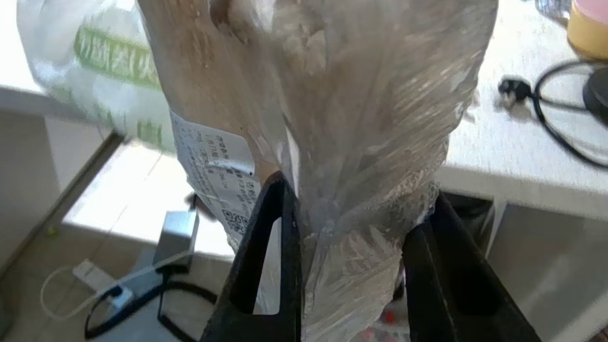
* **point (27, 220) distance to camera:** 125.6 centimeters.
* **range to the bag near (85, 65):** 39.1 centimeters.
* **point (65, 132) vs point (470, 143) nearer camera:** Point (470, 143).
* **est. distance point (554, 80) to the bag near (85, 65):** 52.9 centimeters.
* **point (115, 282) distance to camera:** 122.1 centimeters.
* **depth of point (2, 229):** 117.6 centimeters.
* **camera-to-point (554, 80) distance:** 54.5 centimeters.
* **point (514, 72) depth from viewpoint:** 55.8 centimeters.
